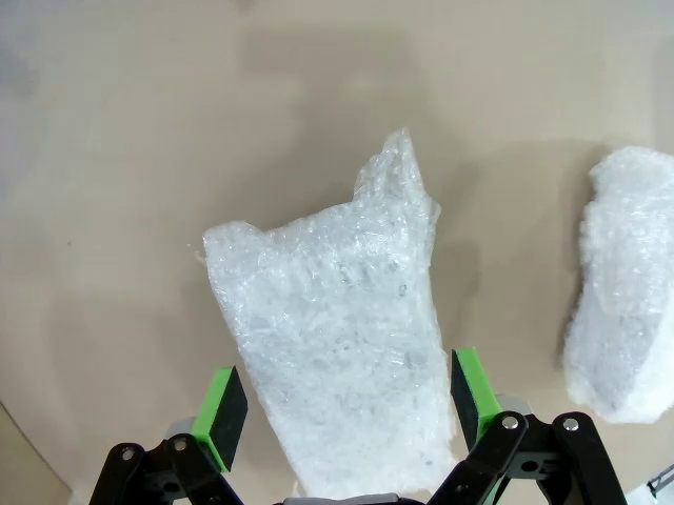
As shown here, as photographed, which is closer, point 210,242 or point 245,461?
point 210,242

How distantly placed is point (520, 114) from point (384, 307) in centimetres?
12.2

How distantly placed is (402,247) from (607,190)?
0.12 meters

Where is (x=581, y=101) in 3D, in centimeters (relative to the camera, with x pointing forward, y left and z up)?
(16.9, -13.2, 8.6)

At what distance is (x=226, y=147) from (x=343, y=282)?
86 mm

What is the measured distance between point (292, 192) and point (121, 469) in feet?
0.44

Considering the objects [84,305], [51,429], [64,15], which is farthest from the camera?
[51,429]

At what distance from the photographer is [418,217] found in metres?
0.13

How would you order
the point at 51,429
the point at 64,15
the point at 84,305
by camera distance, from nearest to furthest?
the point at 64,15, the point at 84,305, the point at 51,429

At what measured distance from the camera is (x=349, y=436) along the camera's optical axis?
15.9cm

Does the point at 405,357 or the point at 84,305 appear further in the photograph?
the point at 84,305

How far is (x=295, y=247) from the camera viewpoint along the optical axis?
127mm

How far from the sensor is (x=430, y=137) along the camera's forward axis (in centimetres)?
17.1

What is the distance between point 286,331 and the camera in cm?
13.7

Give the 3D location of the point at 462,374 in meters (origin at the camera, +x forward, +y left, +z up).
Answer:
(0.122, -0.041, -0.039)

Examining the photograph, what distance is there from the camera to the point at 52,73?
5.50 inches

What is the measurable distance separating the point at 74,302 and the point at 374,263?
174mm

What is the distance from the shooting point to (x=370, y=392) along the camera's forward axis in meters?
0.15

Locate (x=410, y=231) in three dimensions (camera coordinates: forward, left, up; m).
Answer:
(0.129, -0.023, 0.009)

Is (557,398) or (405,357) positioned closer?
(405,357)

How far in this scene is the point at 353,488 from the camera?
6.75 inches

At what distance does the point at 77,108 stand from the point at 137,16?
0.179 feet

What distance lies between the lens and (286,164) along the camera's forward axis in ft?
0.56
